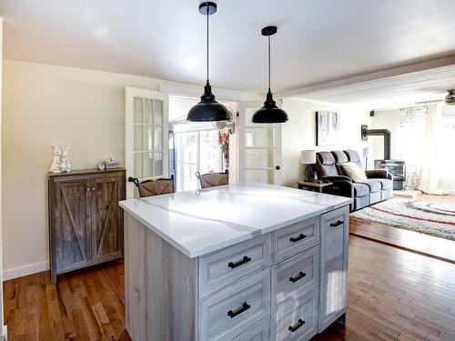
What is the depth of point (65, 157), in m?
2.793
